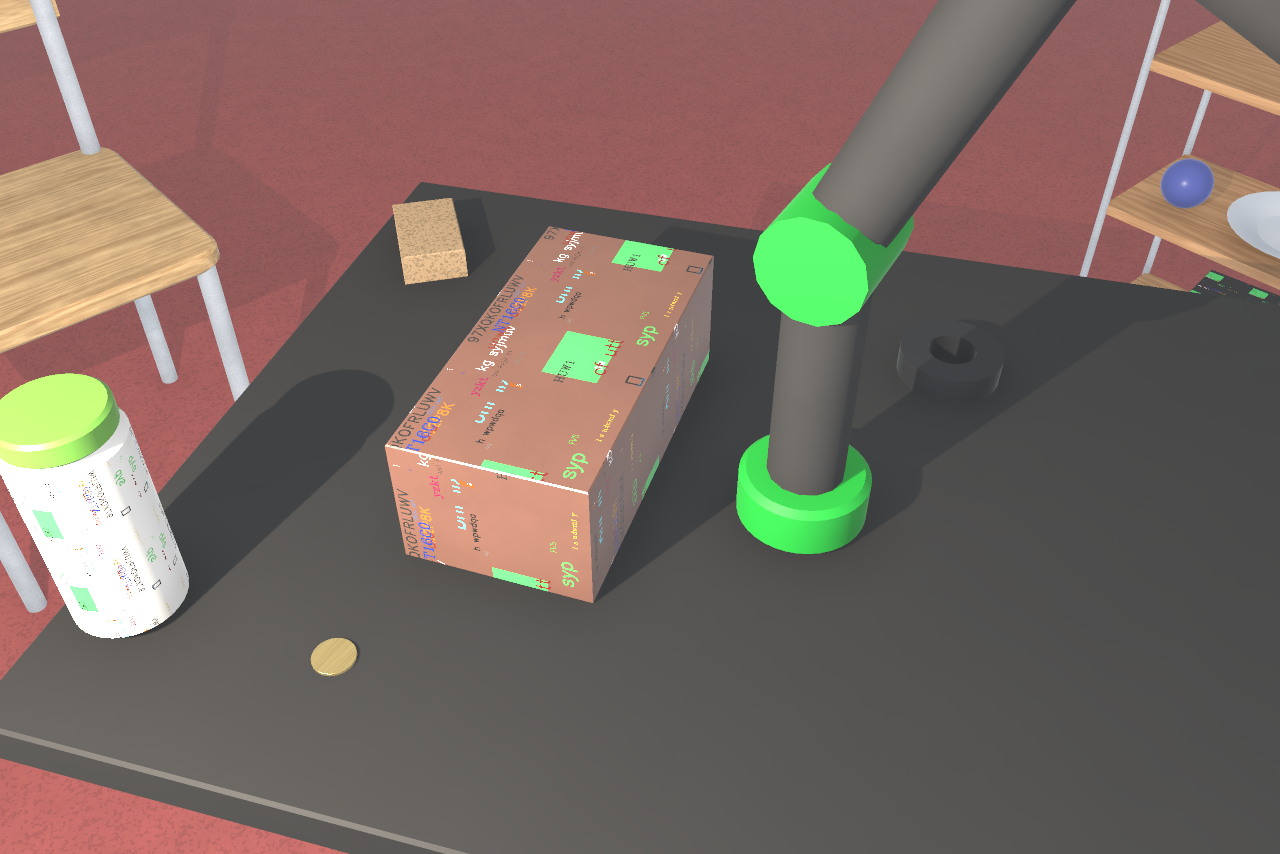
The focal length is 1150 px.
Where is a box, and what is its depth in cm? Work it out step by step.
Location: (429, 241)
Endpoints: (399, 245), (460, 235)
Apparent span = √((460 - 399)² + (245 - 235)²) = 62 px
Physical span ≈ 4.7 cm
Depth = focal length × physical span / apparent span = 1150 × 4.7 / 62 = 87.2 cm
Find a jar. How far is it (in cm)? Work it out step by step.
Location: (90, 504)
Endpoints: (38, 379), (136, 633)
Apparent span = √((136 - 38)² + (633 - 379)²) = 272 px
Physical span ≈ 14.4 cm
Depth = focal length × physical span / apparent span = 1150 × 14.4 / 272 = 60.9 cm
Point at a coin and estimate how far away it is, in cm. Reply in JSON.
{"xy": [334, 657], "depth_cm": 61.0}
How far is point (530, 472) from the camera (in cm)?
59.5
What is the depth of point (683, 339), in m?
0.716
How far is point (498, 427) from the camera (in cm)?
62.1
